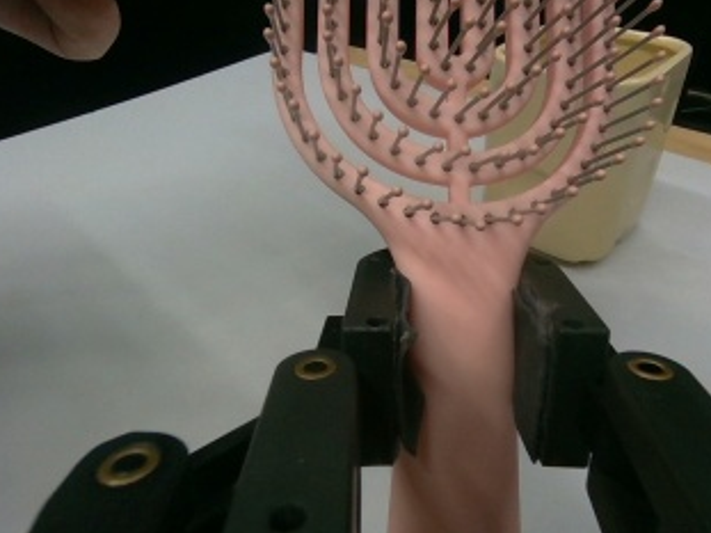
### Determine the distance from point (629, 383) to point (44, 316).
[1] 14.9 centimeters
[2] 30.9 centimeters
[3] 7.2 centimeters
2

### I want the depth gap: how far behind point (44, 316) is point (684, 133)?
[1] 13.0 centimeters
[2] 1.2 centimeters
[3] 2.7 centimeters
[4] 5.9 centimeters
1

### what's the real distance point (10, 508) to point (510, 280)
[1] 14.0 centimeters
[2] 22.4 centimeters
2

